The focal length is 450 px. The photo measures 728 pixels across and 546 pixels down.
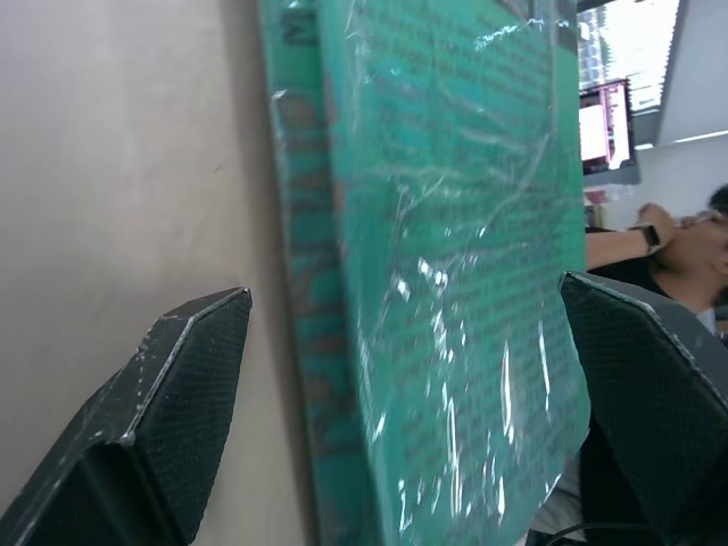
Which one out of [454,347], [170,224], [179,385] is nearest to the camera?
[179,385]

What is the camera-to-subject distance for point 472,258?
0.145 m

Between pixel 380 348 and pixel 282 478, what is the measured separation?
0.040 meters

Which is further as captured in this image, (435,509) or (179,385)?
(435,509)

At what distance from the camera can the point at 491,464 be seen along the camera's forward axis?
149mm

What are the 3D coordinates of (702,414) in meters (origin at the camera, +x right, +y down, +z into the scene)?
(0.046, 0.019, 0.060)

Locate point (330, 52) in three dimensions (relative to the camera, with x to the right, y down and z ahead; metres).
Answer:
(-0.007, -0.047, 0.094)

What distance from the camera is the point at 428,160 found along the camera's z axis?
0.124 meters

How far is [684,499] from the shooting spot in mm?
64

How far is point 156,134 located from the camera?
0.302ft

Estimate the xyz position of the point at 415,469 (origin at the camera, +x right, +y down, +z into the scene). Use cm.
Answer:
(1.4, 5.1, 11.7)

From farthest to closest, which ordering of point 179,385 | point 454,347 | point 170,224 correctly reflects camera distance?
point 454,347 > point 170,224 > point 179,385

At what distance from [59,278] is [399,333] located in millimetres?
74

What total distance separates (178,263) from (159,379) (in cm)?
3.7

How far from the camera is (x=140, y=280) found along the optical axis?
8.9cm

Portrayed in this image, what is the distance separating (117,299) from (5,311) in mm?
18

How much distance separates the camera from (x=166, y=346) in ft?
0.225

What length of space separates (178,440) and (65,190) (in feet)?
0.160

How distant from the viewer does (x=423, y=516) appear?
0.387ft

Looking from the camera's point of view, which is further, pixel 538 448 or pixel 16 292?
pixel 538 448

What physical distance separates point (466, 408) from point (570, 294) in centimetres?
5.6

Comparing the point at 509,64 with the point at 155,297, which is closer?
the point at 155,297

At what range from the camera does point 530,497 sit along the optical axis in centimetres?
17.1
